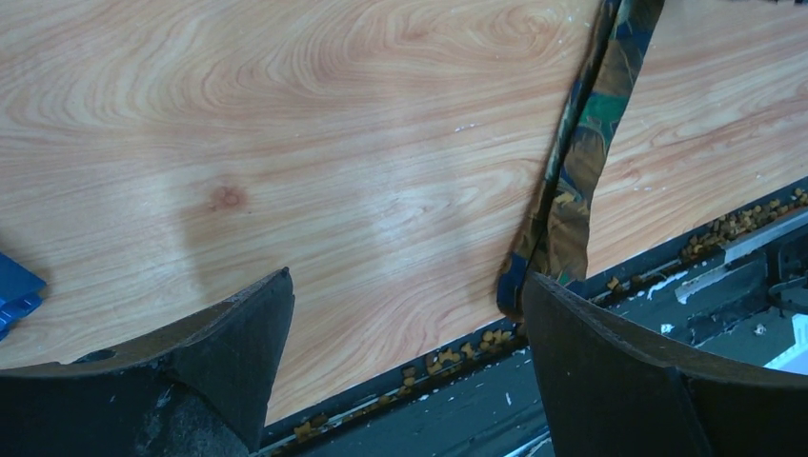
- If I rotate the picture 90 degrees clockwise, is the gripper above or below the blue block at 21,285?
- Below
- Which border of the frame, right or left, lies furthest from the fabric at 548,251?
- Left
